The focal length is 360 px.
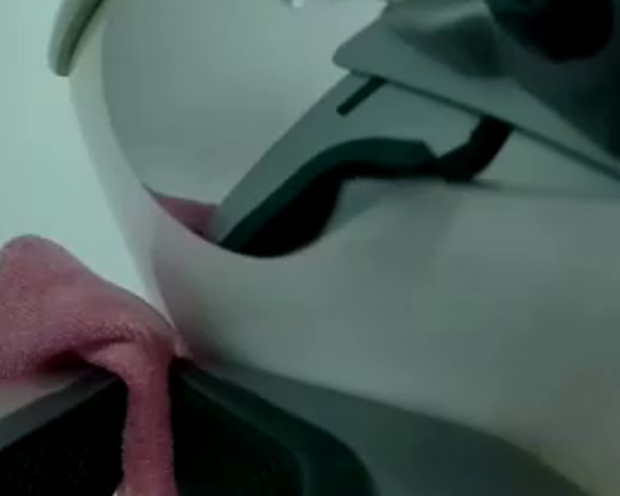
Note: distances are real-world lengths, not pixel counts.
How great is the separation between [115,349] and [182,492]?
0.053 meters

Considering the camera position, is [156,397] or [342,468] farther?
[156,397]

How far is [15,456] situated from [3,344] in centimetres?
4.3

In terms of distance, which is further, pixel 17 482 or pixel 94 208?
pixel 94 208

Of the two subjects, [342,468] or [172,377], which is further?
[172,377]

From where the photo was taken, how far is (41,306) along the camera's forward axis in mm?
82

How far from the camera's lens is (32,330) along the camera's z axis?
0.264 feet

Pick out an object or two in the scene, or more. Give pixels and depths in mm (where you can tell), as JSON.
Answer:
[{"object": "toilet", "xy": [432, 165]}, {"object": "pink cloth", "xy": [60, 308], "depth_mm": 84}]

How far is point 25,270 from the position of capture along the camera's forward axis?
0.273 ft

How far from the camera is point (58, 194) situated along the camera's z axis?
0.227m

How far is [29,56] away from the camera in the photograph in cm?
18.7

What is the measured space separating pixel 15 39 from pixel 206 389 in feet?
0.910

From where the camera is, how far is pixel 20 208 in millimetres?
205

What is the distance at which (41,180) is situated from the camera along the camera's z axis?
0.703 ft

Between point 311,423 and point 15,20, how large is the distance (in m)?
0.308

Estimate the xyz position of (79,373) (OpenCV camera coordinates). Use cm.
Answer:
(-6.2, 3.9, 8.8)

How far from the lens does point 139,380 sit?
0.305 ft

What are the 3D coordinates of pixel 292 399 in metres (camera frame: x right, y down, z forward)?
(-0.003, 0.038, 0.093)
